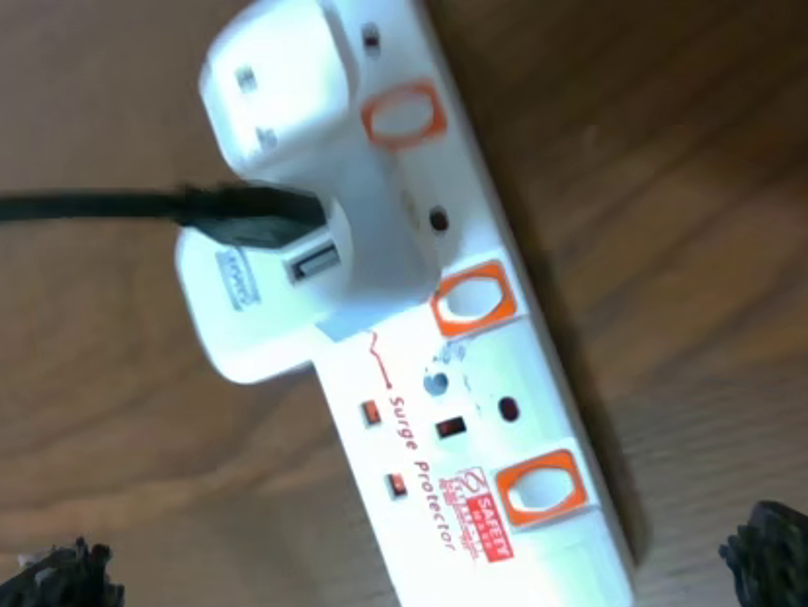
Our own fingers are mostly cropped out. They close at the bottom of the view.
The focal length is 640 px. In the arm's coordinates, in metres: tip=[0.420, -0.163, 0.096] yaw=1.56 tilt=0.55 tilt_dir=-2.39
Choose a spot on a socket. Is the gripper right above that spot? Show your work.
Socket: pixel (463, 410)
Spot straight below the gripper: (518, 466)
Error right in the picture ≈ -0.014 m
Error up in the picture ≈ 0.015 m
Picture right, in the arm's axes = (cos(yaw), sin(yaw)) = (cos(1.56), sin(1.56)) = (0.011, 1.000)
Picture up, in the arm's axes = (-sin(yaw), cos(yaw)) = (-1.000, 0.011)
Move = error right * picture right + error up * picture up = -0.014 * (0.011, 1.000) + 0.015 * (-1.000, 0.011) = (-0.015, -0.014) m
New position = tip + move = (0.420, -0.163) + (-0.015, -0.014) = (0.405, -0.177) m
Distance to move = sqrt((-0.015)^2 + (-0.014)^2) = 0.021 m
Lined up (within 0.02 m)? 0.021 >= 0.02, so no
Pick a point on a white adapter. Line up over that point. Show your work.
White adapter: pixel (375, 270)
Spot straight below the gripper: (518, 466)
Error right in the picture ≈ -0.026 m
Error up in the picture ≈ 0.051 m
Picture right, in the arm's axes = (cos(yaw), sin(yaw)) = (cos(1.56), sin(1.56)) = (0.011, 1.000)
Picture up, in the arm's axes = (-sin(yaw), cos(yaw)) = (-1.000, 0.011)
Move = error right * picture right + error up * picture up = -0.026 * (0.011, 1.000) + 0.051 * (-1.000, 0.011) = (-0.051, -0.025) m
New position = tip + move = (0.420, -0.163) + (-0.051, -0.025) = (0.369, -0.188) m
Distance to move = sqrt((-0.051)^2 + (-0.025)^2) = 0.057 m
Already lined up (within 0.02 m)? 0.057 >= 0.02, so no
